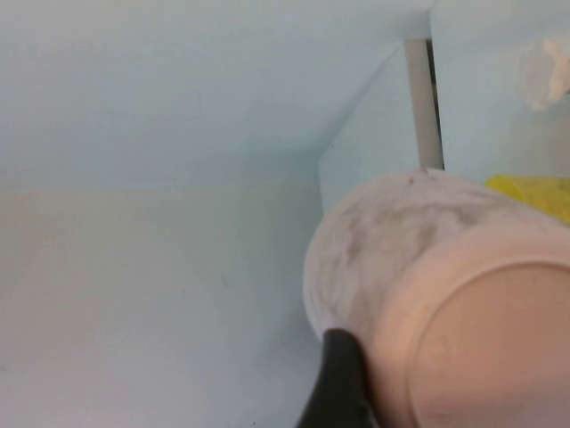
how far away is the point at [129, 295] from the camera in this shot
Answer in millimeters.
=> Around 1499 millimeters.
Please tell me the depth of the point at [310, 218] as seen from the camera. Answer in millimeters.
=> 1645 millimeters from the camera.
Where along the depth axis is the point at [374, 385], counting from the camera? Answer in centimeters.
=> Maybe 10.0 centimeters.
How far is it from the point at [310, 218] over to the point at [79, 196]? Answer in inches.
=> Looks like 26.0 inches.
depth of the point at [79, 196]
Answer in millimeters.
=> Estimated at 1485 millimeters.
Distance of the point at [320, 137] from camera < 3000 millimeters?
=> Yes
